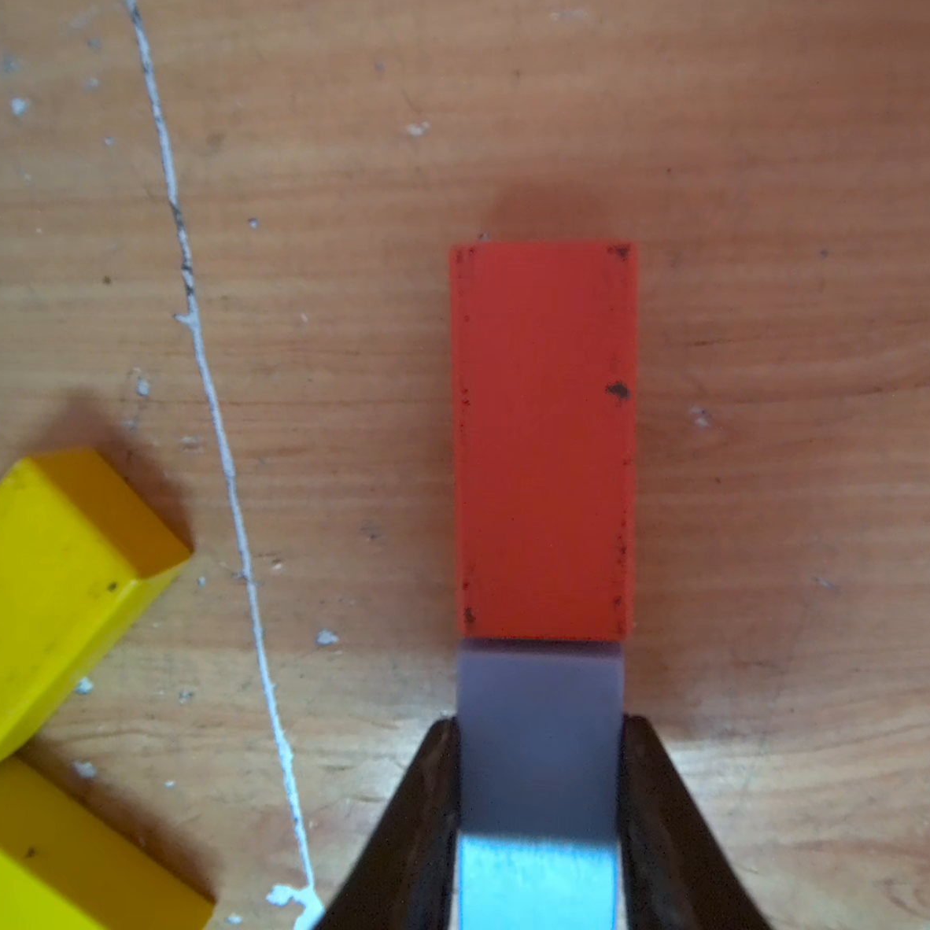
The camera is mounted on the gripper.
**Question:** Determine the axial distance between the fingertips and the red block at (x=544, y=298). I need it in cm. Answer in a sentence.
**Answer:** That'd be 2.0 cm.

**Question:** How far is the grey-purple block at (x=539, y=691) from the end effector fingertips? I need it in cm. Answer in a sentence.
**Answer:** Distance is 1.7 cm.

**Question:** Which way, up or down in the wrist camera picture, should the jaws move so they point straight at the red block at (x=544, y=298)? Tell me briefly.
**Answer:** Up, in the image.

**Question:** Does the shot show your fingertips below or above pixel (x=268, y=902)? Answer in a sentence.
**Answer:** The fingertips appear above pixel (x=268, y=902) in the shot.

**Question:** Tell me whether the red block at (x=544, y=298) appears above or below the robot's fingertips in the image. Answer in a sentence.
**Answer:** The red block at (x=544, y=298) appears above the robot's fingertips in the image.

